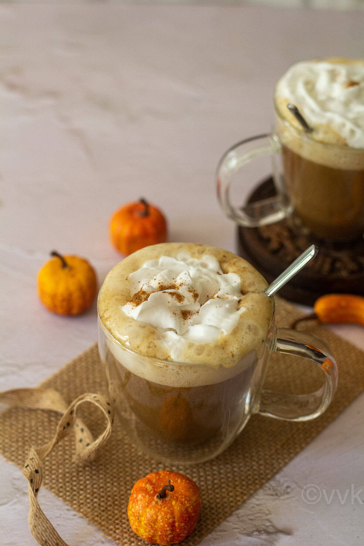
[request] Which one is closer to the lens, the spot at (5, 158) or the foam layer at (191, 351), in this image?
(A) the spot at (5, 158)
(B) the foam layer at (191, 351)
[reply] (B) the foam layer at (191, 351)
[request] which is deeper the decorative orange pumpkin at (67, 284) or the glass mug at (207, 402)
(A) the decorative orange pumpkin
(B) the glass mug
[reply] (A) the decorative orange pumpkin
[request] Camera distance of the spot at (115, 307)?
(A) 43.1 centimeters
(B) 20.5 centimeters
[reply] (A) 43.1 centimeters
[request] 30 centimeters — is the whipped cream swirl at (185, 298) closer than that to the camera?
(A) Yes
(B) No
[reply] (B) No
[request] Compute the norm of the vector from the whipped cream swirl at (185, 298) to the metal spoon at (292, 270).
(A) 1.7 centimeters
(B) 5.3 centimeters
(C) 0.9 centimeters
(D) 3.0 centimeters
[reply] (B) 5.3 centimeters
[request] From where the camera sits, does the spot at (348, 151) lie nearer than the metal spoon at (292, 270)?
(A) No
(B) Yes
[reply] (A) No
